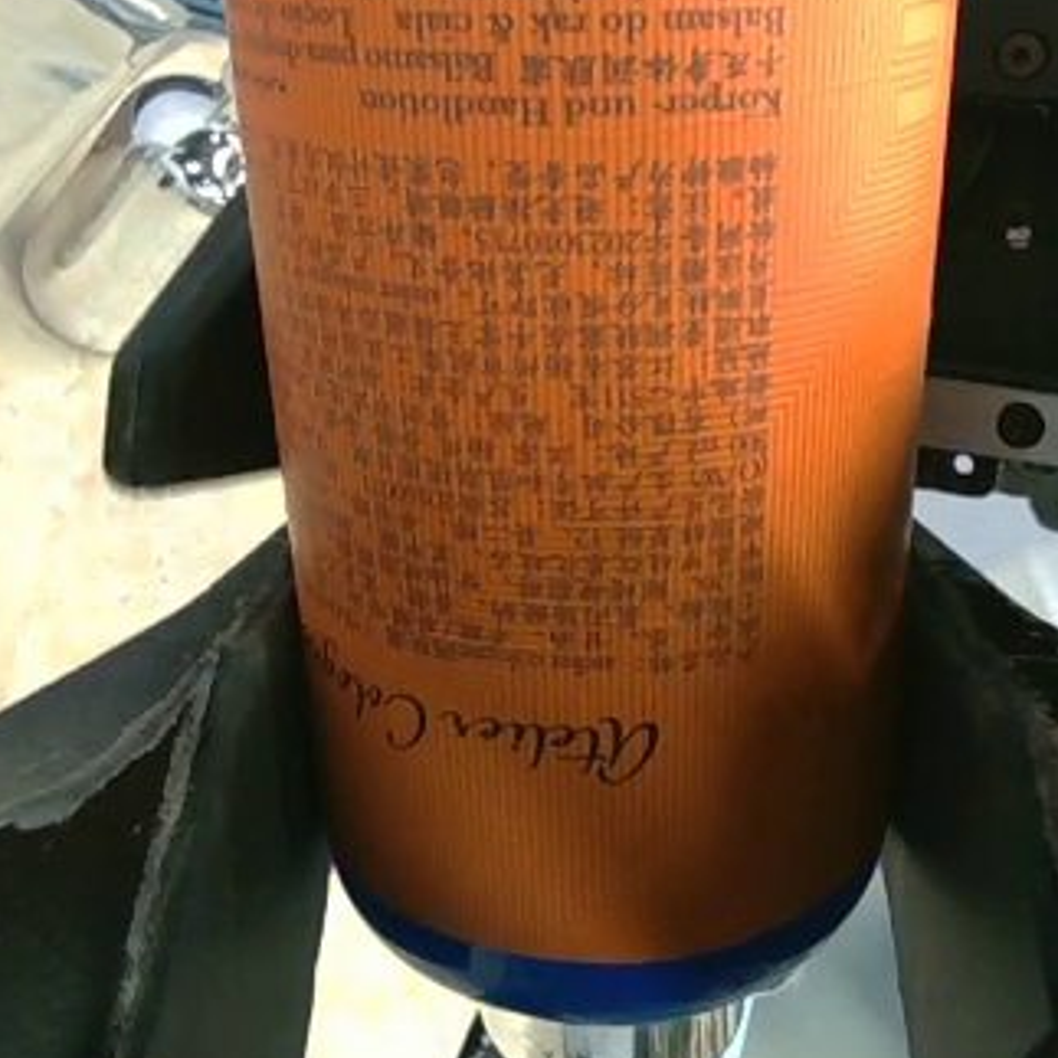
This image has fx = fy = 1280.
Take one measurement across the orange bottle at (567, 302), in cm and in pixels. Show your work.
Real size ≈ 5.1 cm
Edges: (266, 302), (928, 302)
Apparent size = 928 - 266 = 662 px
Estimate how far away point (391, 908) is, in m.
0.110
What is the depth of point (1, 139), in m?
0.449
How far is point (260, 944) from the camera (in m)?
0.101
